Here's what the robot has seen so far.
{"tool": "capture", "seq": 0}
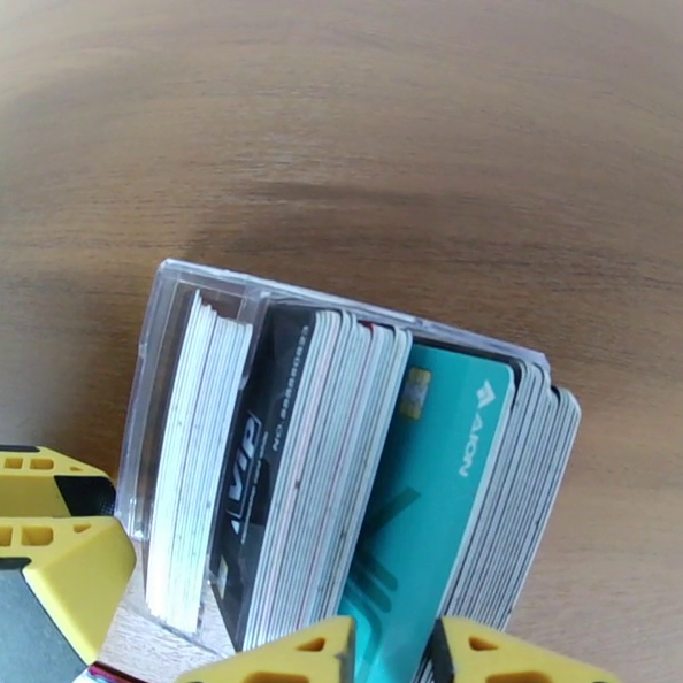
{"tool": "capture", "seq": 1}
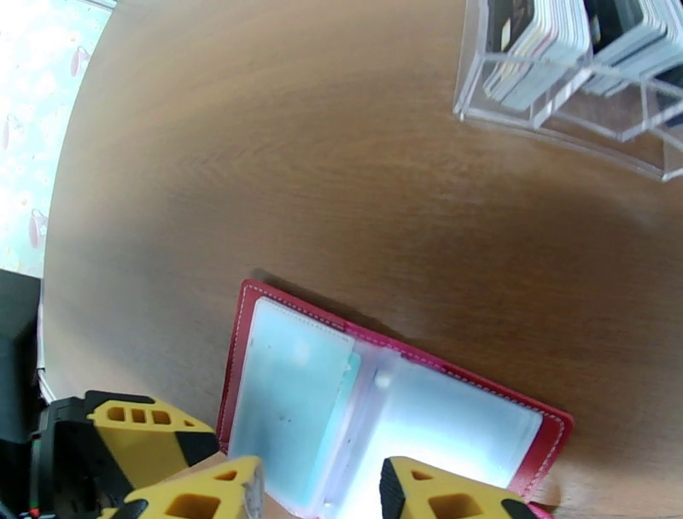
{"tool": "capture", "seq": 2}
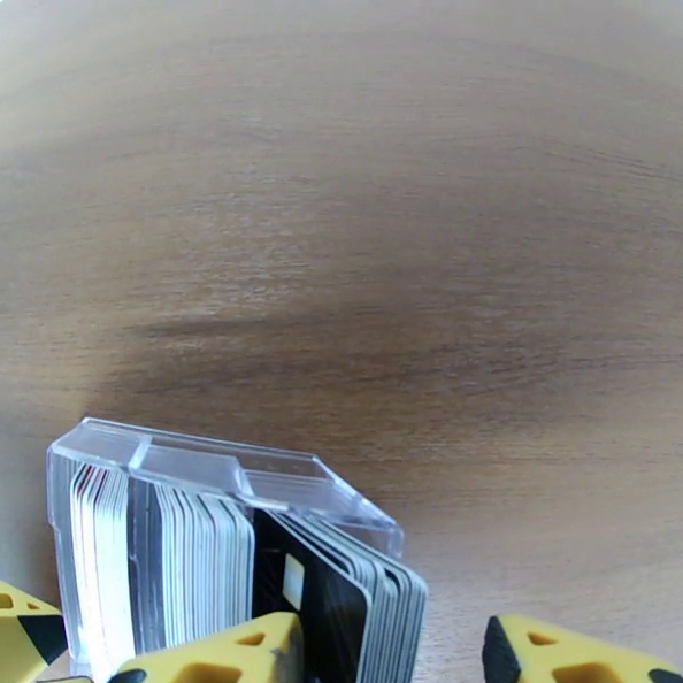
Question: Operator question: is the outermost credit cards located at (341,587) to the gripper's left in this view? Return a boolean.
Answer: True

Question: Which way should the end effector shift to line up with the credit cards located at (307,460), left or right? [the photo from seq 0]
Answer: Left, judging by the image.

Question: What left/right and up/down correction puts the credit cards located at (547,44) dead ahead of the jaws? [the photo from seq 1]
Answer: Move 5.6 centimeters to the right and 11.2 centimeters up to align with the credit cards located at (547,44).

